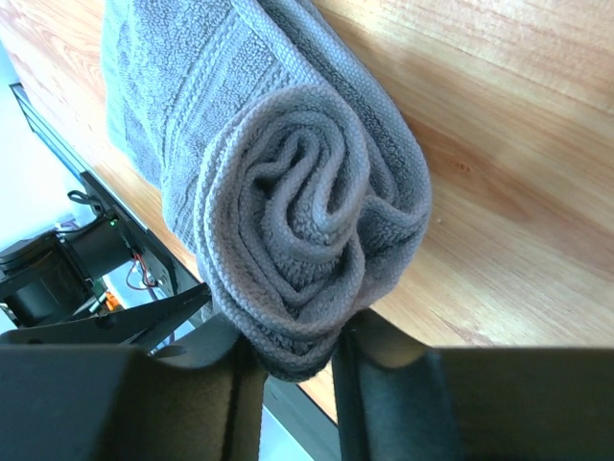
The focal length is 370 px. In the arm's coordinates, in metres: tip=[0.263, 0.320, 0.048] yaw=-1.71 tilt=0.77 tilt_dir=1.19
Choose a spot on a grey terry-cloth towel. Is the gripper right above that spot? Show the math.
Grey terry-cloth towel: at (282, 157)
Going straight down, the gripper lands at: (353, 237)
Error right in the image: about 0.002 m
Error up in the image: about 0.059 m
Image right, in the arm's axes = (cos(yaw), sin(yaw)) = (cos(-1.71), sin(-1.71)) = (-0.139, -0.990)
Image up, in the arm's axes = (-sin(yaw), cos(yaw)) = (0.990, -0.139)
Move = error right * image right + error up * image up = 0.002 * (-0.139, -0.990) + 0.059 * (0.990, -0.139) = (0.058, -0.010) m
Target = tip + move = (0.263, 0.320) + (0.058, -0.010) = (0.321, 0.310) m
Length of the move = sqrt(0.058^2 + (-0.010)^2) = 0.059 m
Lined up (within 0.02 m)? 0.059 >= 0.02, so no
